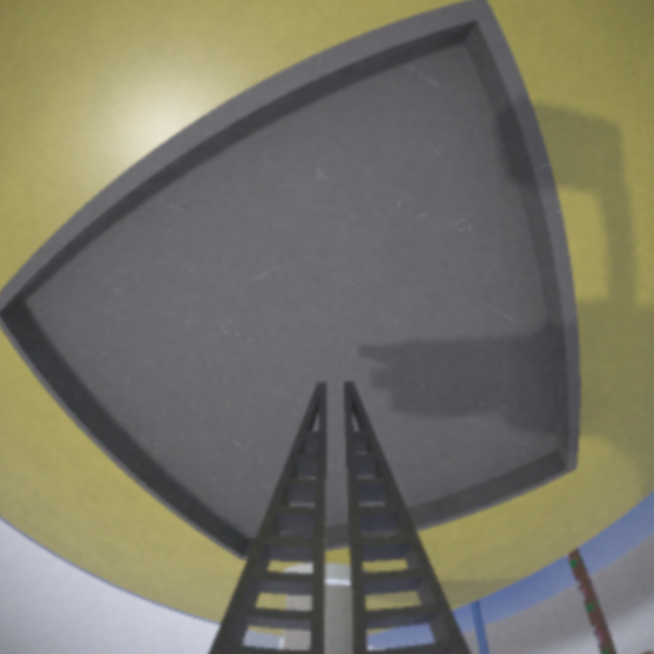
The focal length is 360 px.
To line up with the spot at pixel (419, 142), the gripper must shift right.
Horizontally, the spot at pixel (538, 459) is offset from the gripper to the right.
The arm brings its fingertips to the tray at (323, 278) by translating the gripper 0.4 cm left, 3.0 cm up and 2.9 cm forward.
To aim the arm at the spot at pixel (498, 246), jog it 6.6 cm right and 4.4 cm up.
